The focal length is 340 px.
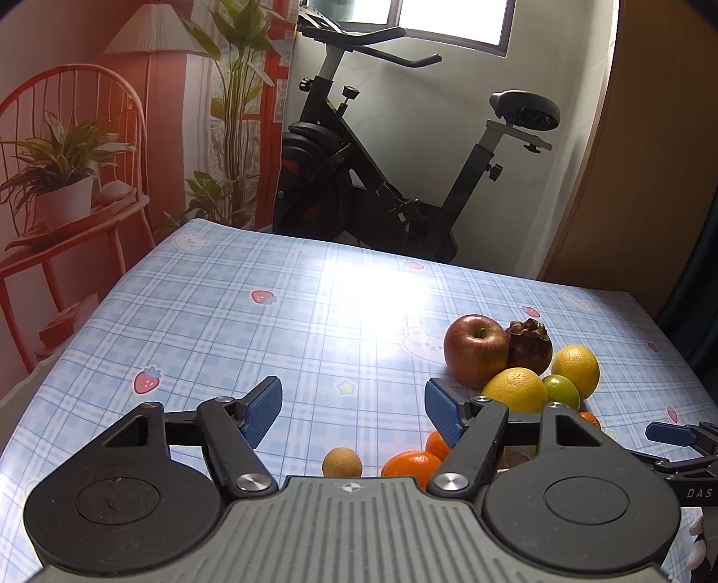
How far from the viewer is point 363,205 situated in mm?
1122

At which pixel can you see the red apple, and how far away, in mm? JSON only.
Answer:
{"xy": [477, 357], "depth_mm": 266}

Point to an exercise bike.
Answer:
(382,180)

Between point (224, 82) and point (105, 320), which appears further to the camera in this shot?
point (224, 82)

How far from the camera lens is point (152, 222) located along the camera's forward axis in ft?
2.325

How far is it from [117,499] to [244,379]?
0.751 ft

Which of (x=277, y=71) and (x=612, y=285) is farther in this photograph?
(x=277, y=71)

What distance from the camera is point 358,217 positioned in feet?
3.755

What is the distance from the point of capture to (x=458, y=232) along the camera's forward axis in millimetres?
1279

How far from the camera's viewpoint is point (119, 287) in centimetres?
33.5

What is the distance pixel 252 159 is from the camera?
3.042 feet

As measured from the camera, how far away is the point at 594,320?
1.412ft

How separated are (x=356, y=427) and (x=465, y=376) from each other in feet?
0.341

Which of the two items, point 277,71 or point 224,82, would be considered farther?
point 277,71

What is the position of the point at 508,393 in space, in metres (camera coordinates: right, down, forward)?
(0.121, 0.068, 0.233)

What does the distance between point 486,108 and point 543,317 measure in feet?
3.104

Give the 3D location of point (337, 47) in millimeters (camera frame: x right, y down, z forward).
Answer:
(-45, -829, 851)

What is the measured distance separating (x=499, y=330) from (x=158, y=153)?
78.8 centimetres

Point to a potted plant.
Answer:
(63, 189)

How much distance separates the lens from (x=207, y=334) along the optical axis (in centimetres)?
30.2
